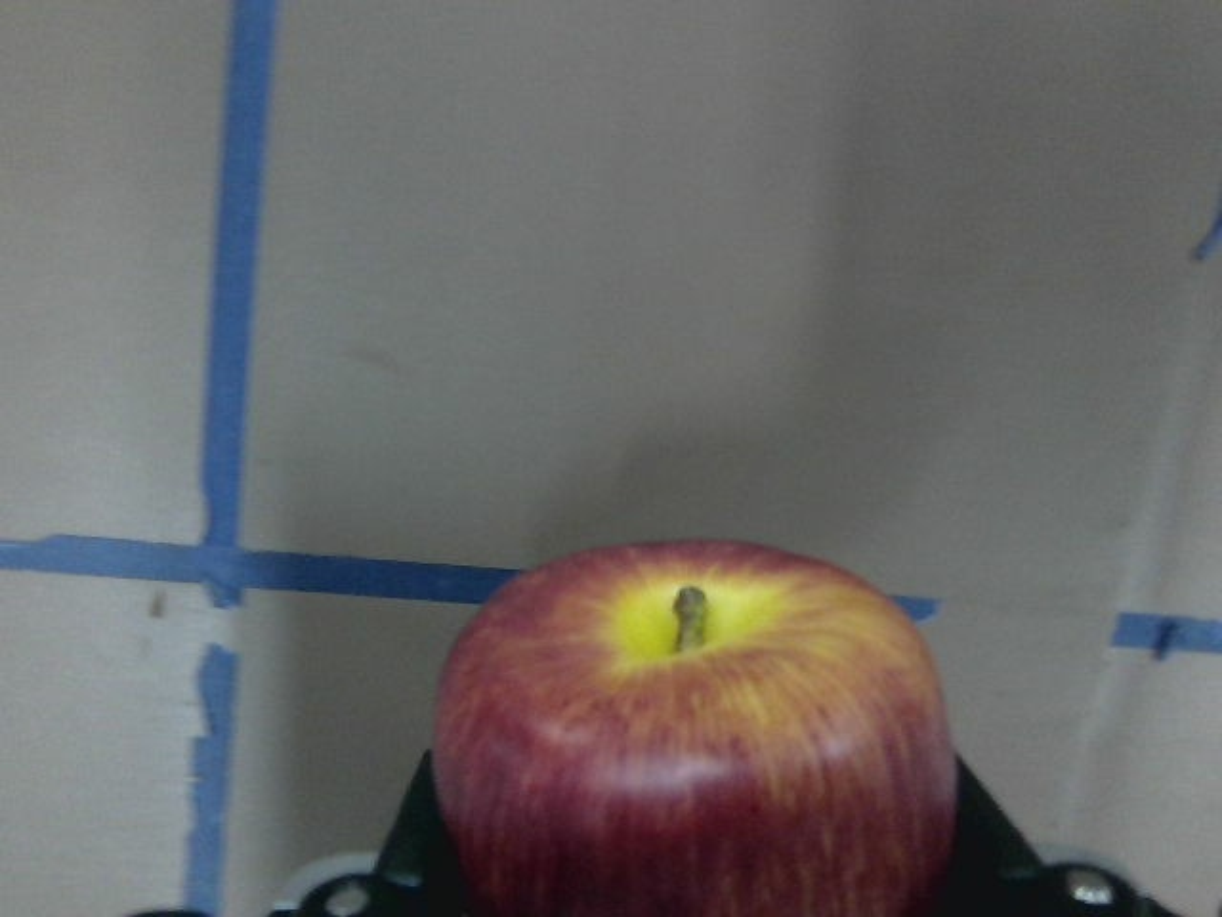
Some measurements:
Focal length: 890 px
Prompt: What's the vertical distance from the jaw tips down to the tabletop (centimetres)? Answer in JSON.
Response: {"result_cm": 7.5}

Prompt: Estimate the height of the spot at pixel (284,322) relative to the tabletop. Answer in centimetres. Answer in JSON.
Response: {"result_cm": 0.0}

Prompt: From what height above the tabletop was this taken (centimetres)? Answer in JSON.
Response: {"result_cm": 22.1}

